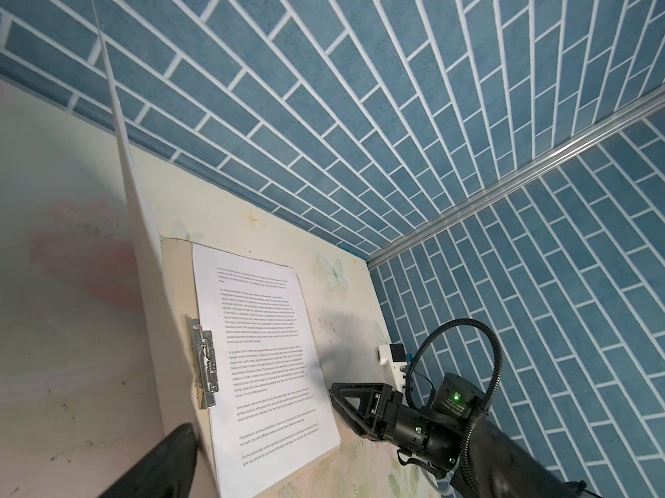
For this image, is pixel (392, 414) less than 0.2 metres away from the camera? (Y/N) N
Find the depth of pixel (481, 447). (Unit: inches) 3.2 inches
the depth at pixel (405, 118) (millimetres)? 522 millimetres
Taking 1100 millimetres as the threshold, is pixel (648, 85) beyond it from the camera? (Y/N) N
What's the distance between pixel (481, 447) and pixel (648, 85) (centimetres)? 91.5 centimetres
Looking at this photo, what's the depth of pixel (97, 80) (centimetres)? 34.0 centimetres
